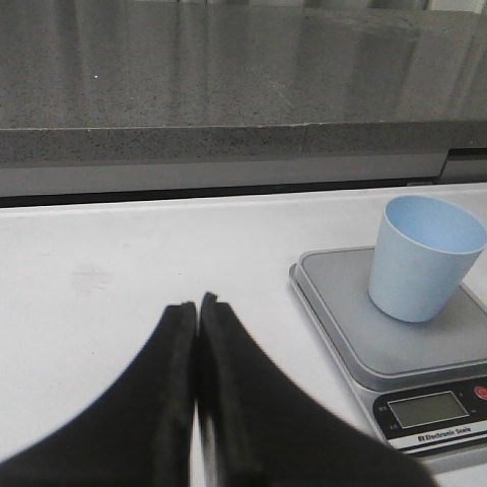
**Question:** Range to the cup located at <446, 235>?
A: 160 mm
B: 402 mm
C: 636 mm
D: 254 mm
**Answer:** B

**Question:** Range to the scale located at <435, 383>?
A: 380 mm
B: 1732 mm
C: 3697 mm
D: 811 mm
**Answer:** A

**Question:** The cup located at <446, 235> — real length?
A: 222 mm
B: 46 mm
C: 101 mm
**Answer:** C

